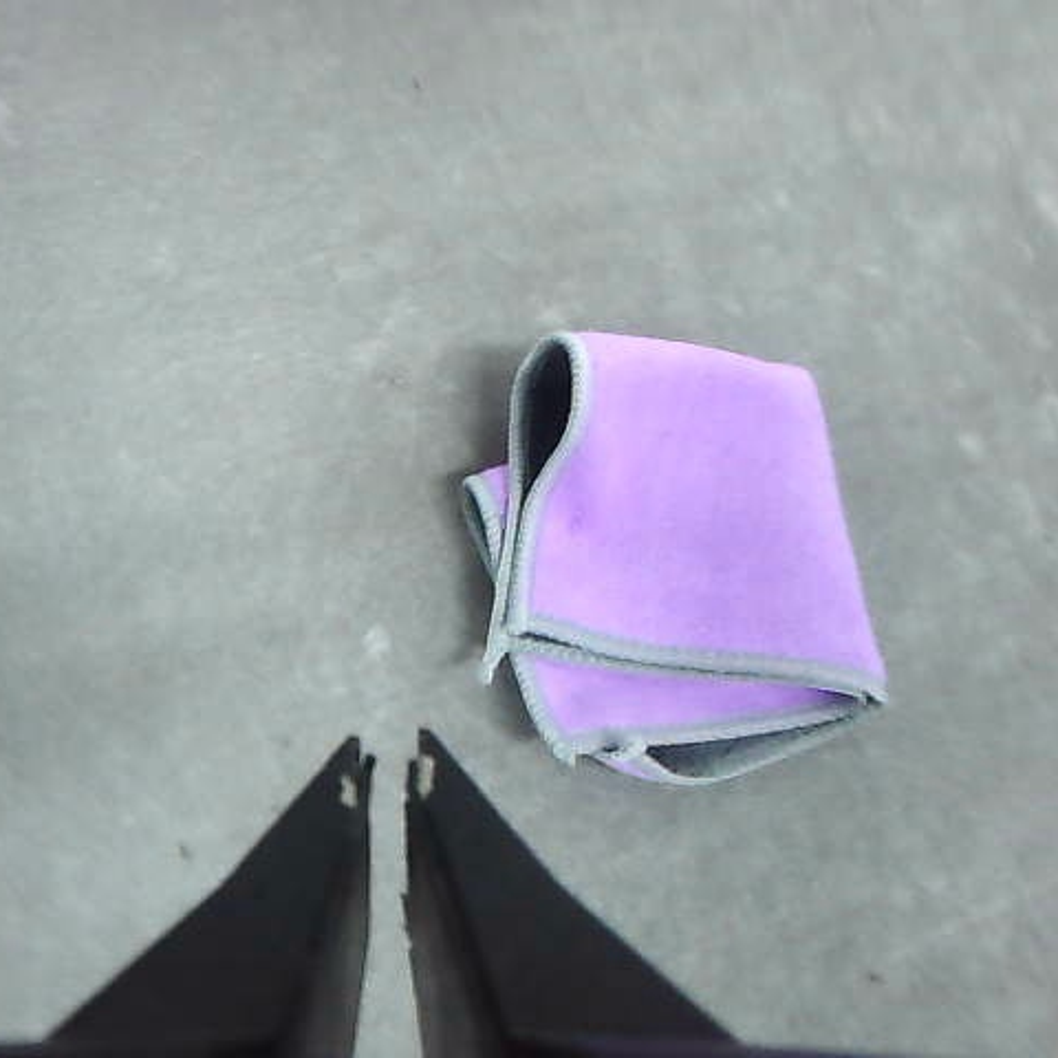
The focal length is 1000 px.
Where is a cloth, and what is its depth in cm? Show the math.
Position in the image: (684, 633)
Edges: (605, 334), (710, 780)
Apparent span = sqrt((710 - 605)^2 + (780 - 334)^2) = 458 px
Real span ≈ 14.8 cm
Depth = focal length * real span / apparent span = 1000 * 14.8 / 458 = 32.3 cm
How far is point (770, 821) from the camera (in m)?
0.333
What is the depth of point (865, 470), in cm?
38.6
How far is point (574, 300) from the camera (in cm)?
38.8
